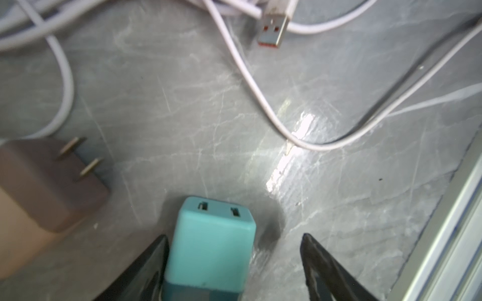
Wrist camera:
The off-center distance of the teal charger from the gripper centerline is 1 centimetre left.
